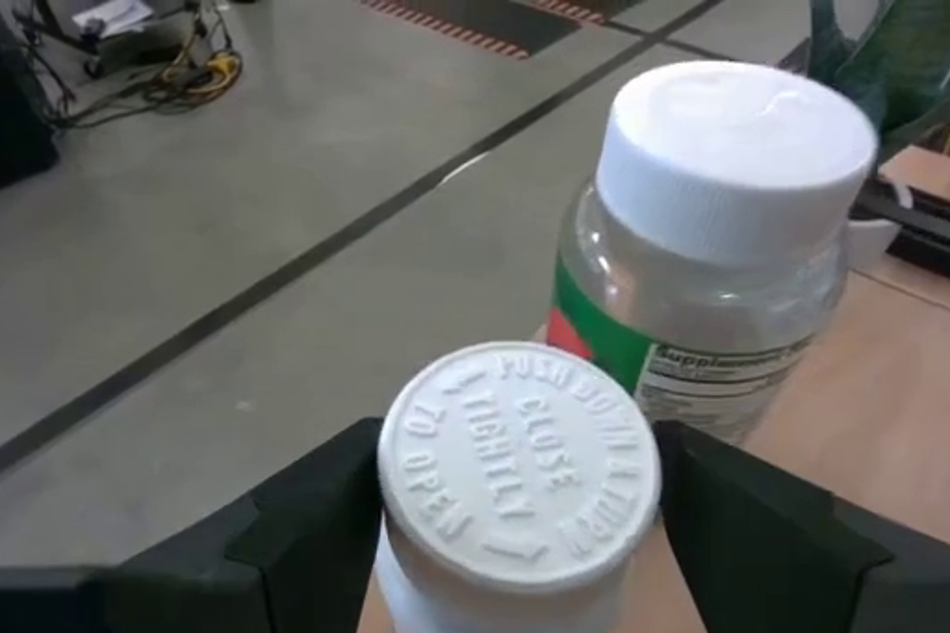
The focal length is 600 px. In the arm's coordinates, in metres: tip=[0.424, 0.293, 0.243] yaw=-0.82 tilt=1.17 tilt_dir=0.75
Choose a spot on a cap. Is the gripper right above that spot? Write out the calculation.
Cap: at (516, 555)
Spot straight below the gripper: (522, 444)
Gap right in the picture ≈ -0.003 m
Gap up in the picture ≈ -0.030 m
Picture right, in the arm's axes = (cos(yaw), sin(yaw)) = (cos(-0.82), sin(-0.82)) = (0.682, -0.731)
Picture up, in the arm's axes = (-sin(yaw), cos(yaw)) = (0.731, 0.682)
Move = gap right × picture right + gap up × picture up = -0.003 × (0.682, -0.731) + (-0.030) × (0.731, 0.682) = (-0.024, -0.018) m
Goal = tip + move = (0.424, 0.293) + (-0.024, -0.018) = (0.400, 0.275) m
Distance to move = √((-0.024)² + (-0.018)²) = 0.030 m
Lined up (within 0.02 m)? 0.030 ≥ 0.02, so no
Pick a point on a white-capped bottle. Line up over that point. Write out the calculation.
White-capped bottle: at (516, 463)
Spot straight below the gripper: (522, 444)
Gap right in the picture ≈ -0.003 m
Gap up in the picture ≈ -0.016 m
Picture right, in the arm's axes = (cos(yaw), sin(yaw)) = (cos(-0.82), sin(-0.82)) = (0.682, -0.731)
Picture up, in the arm's axes = (-sin(yaw), cos(yaw)) = (0.731, 0.682)
Move = gap right × picture right + gap up × picture up = -0.003 × (0.682, -0.731) + (-0.016) × (0.731, 0.682) = (-0.014, -0.009) m
Goal = tip + move = (0.424, 0.293) + (-0.014, -0.009) = (0.410, 0.284) m
Distance to move = √((-0.014)² + (-0.009)²) = 0.017 m
Lined up to begin with (within 0.02 m)? 0.017 < 0.02, so yes
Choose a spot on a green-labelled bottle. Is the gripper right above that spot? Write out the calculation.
Green-labelled bottle: at (713, 242)
Spot straight below the gripper: (522, 444)
Gap right in the picture ≈ 0.035 m
Gap up in the picture ≈ 0.025 m
Picture right, in the arm's axes = (cos(yaw), sin(yaw)) = (cos(-0.82), sin(-0.82)) = (0.682, -0.731)
Picture up, in the arm's axes = (-sin(yaw), cos(yaw)) = (0.731, 0.682)
Move = gap right × picture right + gap up × picture up = 0.035 × (0.682, -0.731) + 0.025 × (0.731, 0.682) = (0.042, -0.009) m
Goal = tip + move = (0.424, 0.293) + (0.042, -0.009) = (0.466, 0.284) m
Distance to move = √(0.042² + (-0.009)²) = 0.043 m
Lined up (within 0.02 m)? 0.043 ≥ 0.02, so no
